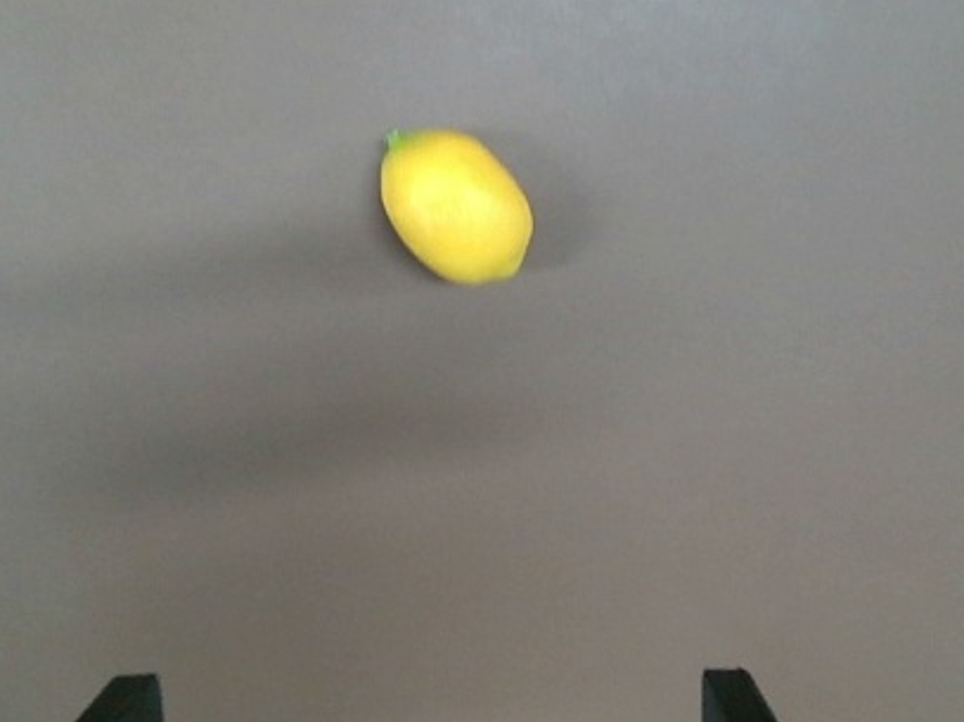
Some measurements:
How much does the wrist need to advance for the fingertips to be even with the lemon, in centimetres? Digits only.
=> 30.6
